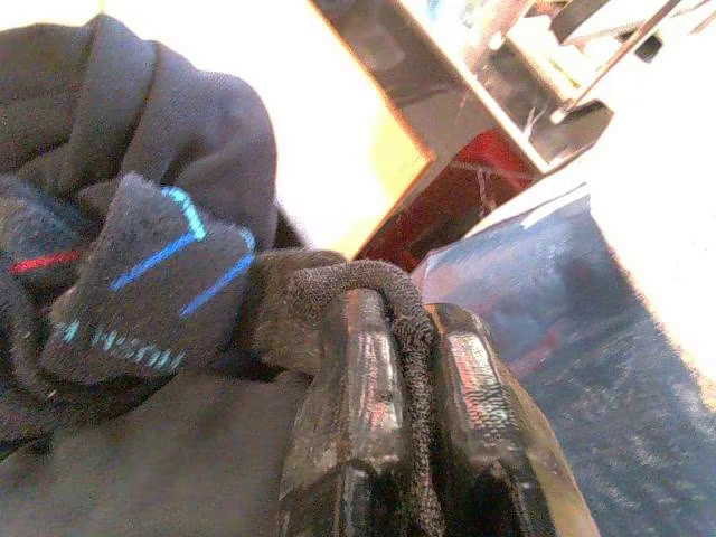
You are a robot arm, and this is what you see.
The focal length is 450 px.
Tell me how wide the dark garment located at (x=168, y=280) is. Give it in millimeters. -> 40
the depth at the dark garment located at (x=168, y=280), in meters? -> 0.113
